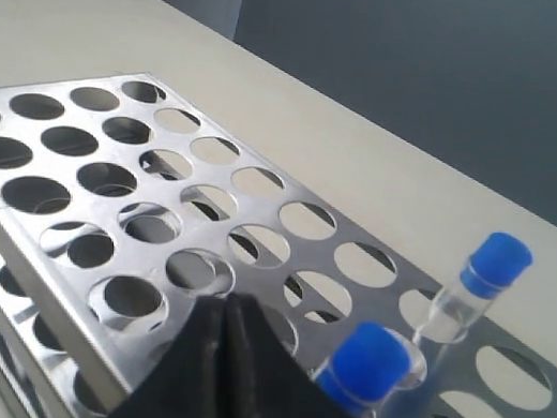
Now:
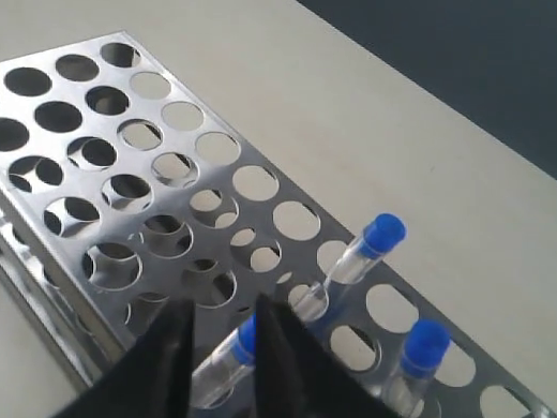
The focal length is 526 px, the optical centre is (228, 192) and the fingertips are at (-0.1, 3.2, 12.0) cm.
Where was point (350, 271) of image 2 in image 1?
[445, 326]
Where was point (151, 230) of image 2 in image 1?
[179, 273]
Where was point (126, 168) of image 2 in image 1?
[150, 197]
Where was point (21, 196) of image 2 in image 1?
[25, 228]
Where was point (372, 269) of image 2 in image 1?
[475, 324]
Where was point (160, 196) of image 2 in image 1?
[191, 228]
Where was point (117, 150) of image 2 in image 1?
[138, 178]
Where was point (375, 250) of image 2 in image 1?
[490, 283]
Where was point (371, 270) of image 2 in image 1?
[474, 325]
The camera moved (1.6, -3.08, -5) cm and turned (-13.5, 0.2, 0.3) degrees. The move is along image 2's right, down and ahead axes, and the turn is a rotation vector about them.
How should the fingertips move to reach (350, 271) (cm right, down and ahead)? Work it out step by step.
Same point in image 1: (445, 326)
Lens distortion: small
Without the rotation = (445, 326) rotated by (13.5, -0.2, -0.3) degrees = (437, 198)
Shift in x = 437 − 350 = 87 px
Pixels from centre = 437 − 228 = 209 px
Depth = (focal length × move right − pixels from centre × move ahead) ÷ shift = (526 × 1.6 − 209 × (-5)) ÷ 87 = (841.6 − (-1045)) ÷ 87 = 1886.6 ÷ 87 = 21.7 cm
Right of the camera = (x − centre x) × depth ÷ focal length = (350 − 228) × 21.7 ÷ 526 = 5.0 cm
Down from the camera = (y − centre y) × depth ÷ focal length = (271 − 192) × 21.7 ÷ 526 = 3.3 cm
From the fingertips = (right, down, depth) − fingertips = (5.0, 3.3, 21.7) − (-0.1, 3.2, 12.0) = (5.1, 0.1, 9.7) cm
Is that point where the fingertips would close? no
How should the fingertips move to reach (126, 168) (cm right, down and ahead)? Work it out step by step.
Same point in image 1: (150, 197)
Lens distortion: small
Without the rotation = (150, 197) rotated by (13.5, -0.2, -0.3) degrees = (146, 71)
Shift in y = 71 − 168 = -97 px
Pixels from centre = 71 − 192 = -121 px
Depth = (focal length × move down − pixels from centre × move ahead) ÷ shift = (526 × (-3.08) − (-121) × (-5)) ÷ (-97) = (-1620.08 − 605) ÷ (-97) = -2225.08 ÷ (-97) = 22.9 cm
Right of the camera = (x − centre x) × depth ÷ focal length = (126 − 228) × 22.9 ÷ 526 = -4.4 cm
Down from the camera = (y − centre y) × depth ÷ focal length = (168 − 192) × 22.9 ÷ 526 = -1.0 cm
From the fingertips = (right, down, depth) − fingertips = (-4.4, -1.0, 22.9) − (-0.1, 3.2, 12.0) = (-4.3, -4.2, 10.9) cm
Is that point where the fingertips would close? no
